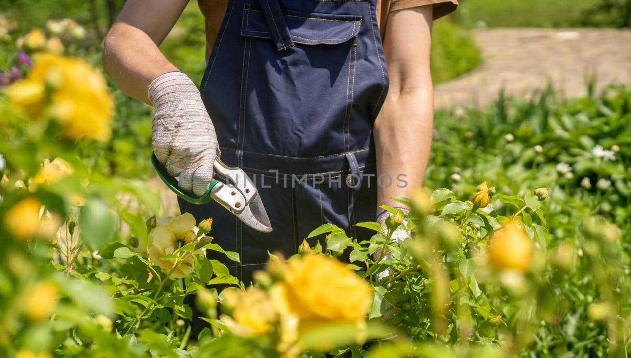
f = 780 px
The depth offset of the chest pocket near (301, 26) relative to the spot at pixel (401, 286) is twelve inches.
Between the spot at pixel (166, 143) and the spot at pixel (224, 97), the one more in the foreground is the spot at pixel (166, 143).
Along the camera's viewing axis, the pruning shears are forty-six inches out.
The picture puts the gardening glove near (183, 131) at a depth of forty-five inches.
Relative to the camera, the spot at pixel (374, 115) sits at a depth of fifty-five inches.
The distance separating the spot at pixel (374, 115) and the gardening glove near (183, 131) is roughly fifteen inches.
